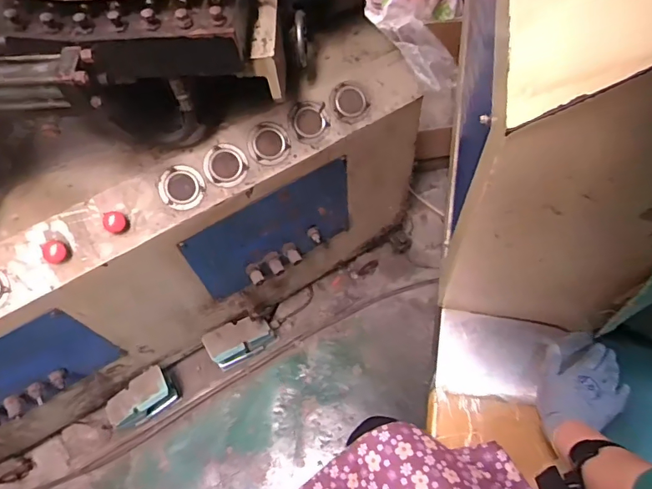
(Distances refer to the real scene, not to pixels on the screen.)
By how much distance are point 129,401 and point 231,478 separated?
36.7 centimetres

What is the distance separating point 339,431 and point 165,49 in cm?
112.6

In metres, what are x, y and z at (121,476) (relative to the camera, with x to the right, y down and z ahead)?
(-0.628, 0.713, 1.442)

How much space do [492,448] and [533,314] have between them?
0.221 metres

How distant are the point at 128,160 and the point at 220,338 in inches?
25.43

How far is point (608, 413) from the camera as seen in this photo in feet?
2.168

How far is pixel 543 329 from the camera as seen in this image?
29.60 inches

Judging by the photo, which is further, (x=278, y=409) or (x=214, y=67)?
(x=278, y=409)

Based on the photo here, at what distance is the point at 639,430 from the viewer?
29.57 inches

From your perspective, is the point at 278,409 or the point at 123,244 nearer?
the point at 123,244

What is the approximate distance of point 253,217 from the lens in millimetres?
1104

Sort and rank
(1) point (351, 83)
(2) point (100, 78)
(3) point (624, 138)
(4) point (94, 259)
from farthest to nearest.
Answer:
1. (1) point (351, 83)
2. (4) point (94, 259)
3. (2) point (100, 78)
4. (3) point (624, 138)

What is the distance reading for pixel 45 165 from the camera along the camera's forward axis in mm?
988

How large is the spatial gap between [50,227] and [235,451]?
2.827 feet

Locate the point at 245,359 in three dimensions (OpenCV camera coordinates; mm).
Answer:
(-261, 369, 1516)

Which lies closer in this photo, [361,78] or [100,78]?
[100,78]

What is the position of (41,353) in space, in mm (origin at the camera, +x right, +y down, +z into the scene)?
(-660, 253, 1090)

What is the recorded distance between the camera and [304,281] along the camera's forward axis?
151.7 cm

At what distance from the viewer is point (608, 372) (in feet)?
2.277

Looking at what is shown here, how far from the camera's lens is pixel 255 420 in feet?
4.778

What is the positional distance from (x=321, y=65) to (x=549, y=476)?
89.4 centimetres

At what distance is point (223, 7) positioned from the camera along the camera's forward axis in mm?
705

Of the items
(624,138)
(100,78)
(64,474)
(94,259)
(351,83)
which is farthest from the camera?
(64,474)
